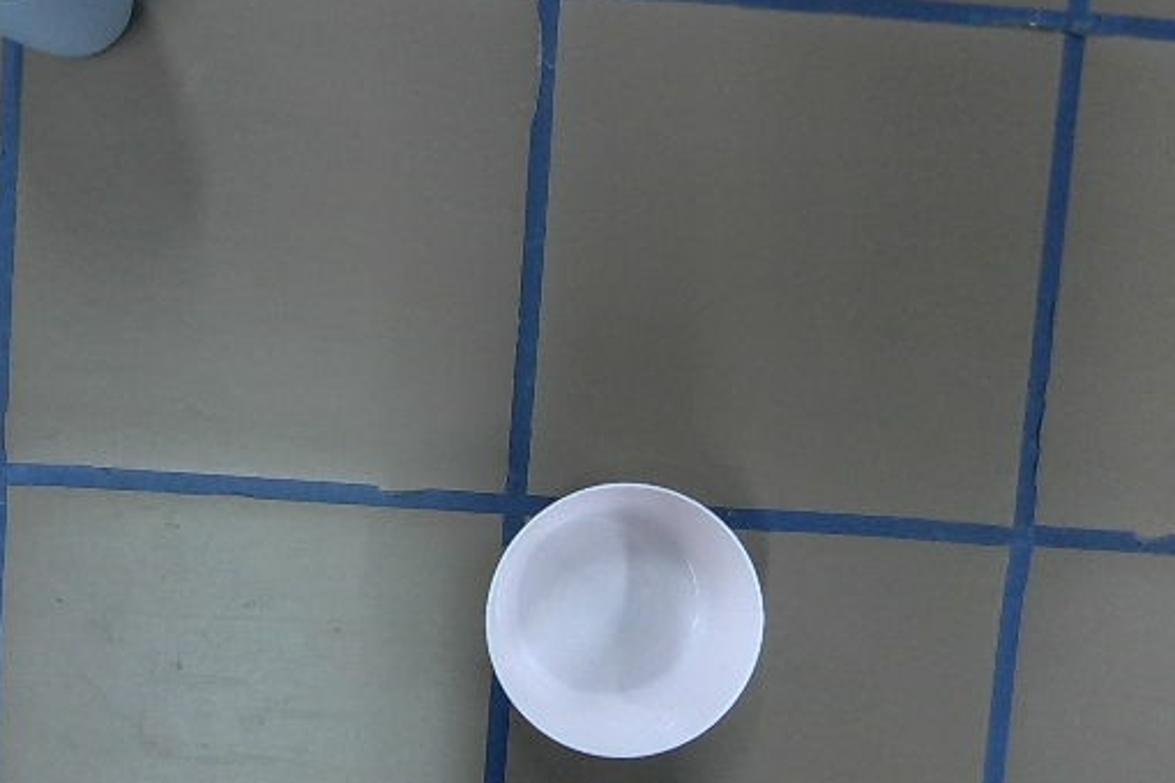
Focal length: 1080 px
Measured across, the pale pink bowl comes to 11.9 centimetres.
